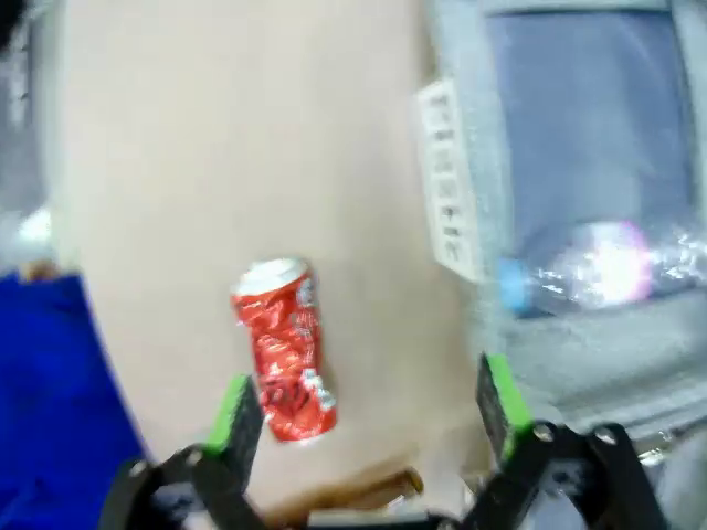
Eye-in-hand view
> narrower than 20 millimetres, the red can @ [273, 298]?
no
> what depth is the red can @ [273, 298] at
approximately 243 millimetres
